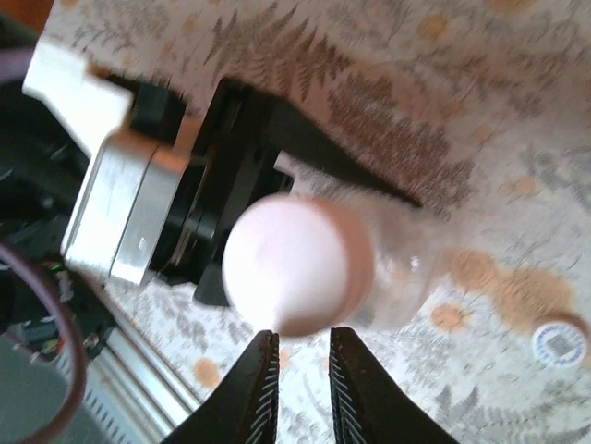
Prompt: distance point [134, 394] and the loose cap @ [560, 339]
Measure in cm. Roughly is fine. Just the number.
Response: 40

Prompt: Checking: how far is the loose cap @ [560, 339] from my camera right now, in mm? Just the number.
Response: 227

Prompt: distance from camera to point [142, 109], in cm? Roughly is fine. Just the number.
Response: 10

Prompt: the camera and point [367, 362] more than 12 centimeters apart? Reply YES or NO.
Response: NO

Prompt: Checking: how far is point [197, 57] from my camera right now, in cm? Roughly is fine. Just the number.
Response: 37

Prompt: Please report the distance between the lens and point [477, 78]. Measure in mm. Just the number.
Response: 260

